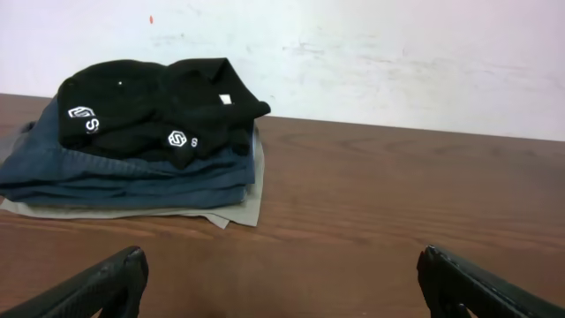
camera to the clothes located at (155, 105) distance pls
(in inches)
12.4in.
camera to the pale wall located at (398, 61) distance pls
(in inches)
22.3in.
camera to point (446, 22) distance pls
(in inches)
21.0in.
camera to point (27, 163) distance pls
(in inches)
10.8in.
